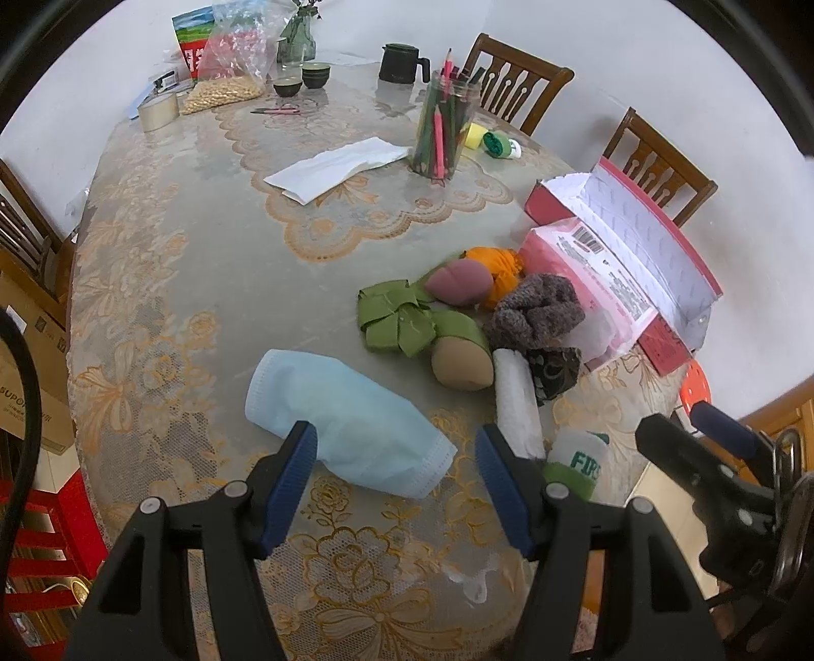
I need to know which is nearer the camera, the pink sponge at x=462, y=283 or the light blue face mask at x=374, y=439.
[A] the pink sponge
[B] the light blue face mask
[B] the light blue face mask

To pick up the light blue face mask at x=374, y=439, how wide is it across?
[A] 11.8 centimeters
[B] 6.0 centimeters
[B] 6.0 centimeters

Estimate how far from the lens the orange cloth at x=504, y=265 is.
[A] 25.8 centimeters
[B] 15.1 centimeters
[A] 25.8 centimeters

